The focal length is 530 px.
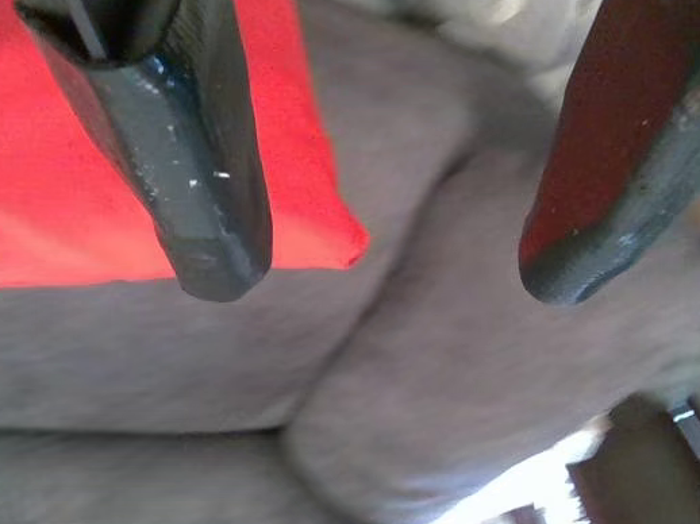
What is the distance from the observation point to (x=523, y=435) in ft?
1.706

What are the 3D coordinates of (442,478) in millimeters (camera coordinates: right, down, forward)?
(105, 247, 592)

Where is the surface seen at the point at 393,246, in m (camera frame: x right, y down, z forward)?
(0.038, -0.013, 0.468)

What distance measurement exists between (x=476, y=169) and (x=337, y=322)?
207 millimetres

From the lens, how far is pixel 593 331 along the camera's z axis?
1.402 feet

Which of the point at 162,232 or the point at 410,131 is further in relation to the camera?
the point at 410,131

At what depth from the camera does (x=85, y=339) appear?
47.6 centimetres

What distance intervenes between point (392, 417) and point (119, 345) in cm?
27.2

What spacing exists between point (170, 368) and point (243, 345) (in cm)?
7.7

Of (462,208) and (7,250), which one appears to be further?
(462,208)

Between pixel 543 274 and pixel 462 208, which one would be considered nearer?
pixel 543 274

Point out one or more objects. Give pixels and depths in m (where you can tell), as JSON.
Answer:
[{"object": "sofa armrest", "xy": [458, 401], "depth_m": 0.490}, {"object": "pillow", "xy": [66, 160]}]

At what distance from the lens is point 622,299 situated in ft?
1.375

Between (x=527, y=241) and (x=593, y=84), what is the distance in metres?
0.033

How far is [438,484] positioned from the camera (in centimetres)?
60.6

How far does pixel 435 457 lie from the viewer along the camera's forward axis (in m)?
0.550

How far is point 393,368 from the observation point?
49.5 centimetres

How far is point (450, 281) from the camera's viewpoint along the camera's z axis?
43.6cm
